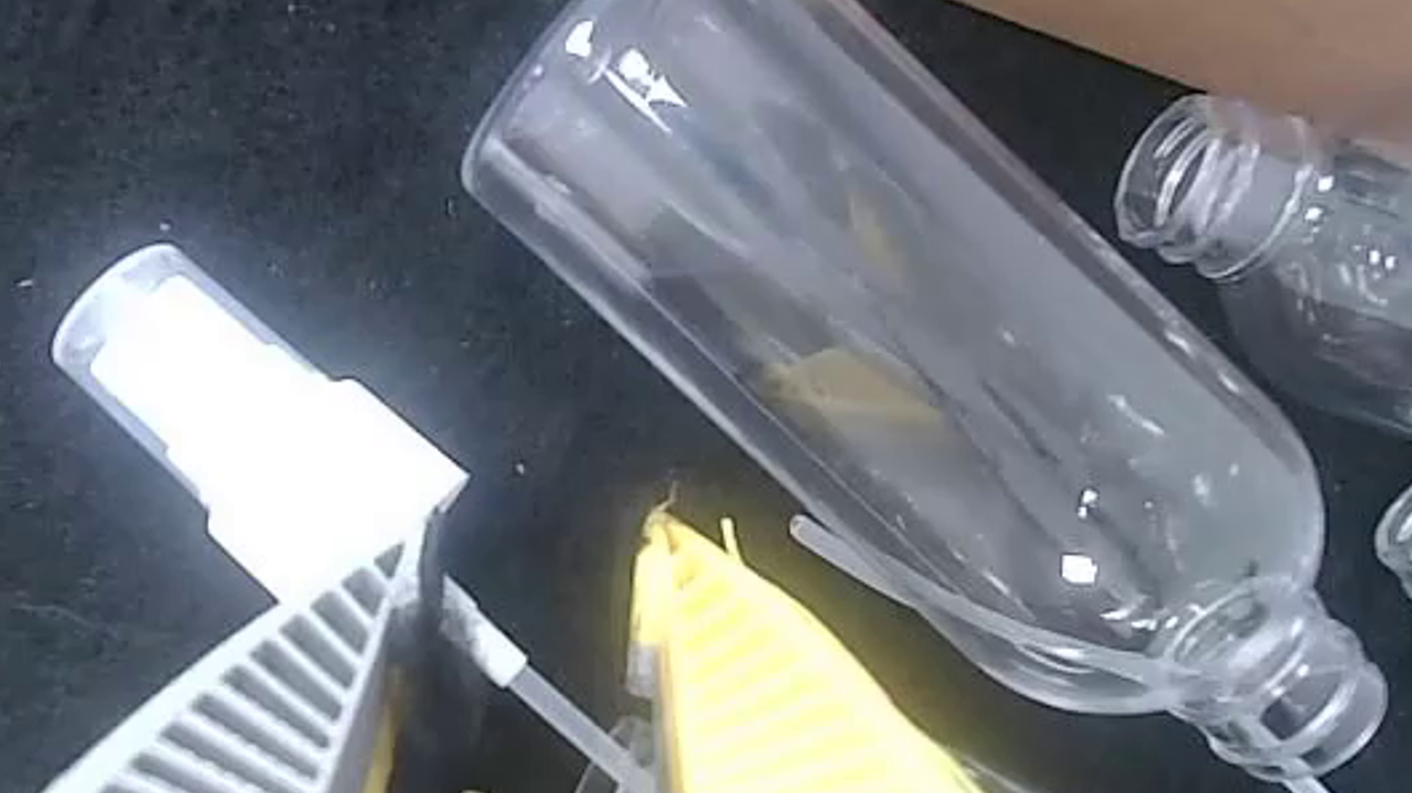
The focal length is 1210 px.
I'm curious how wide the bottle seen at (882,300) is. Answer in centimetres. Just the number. 4.8
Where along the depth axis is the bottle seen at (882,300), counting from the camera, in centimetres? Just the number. 12.3
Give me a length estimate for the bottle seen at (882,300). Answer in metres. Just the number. 0.111
